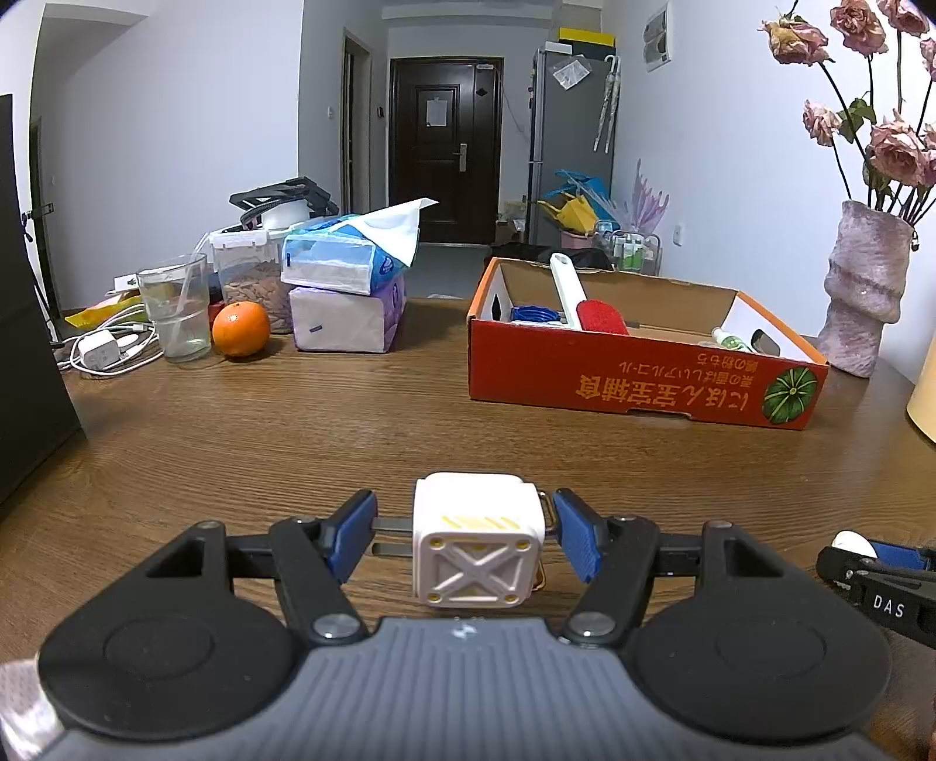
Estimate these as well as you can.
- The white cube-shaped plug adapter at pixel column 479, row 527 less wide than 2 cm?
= No
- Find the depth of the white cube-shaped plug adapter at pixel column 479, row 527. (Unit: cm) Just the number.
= 12.4
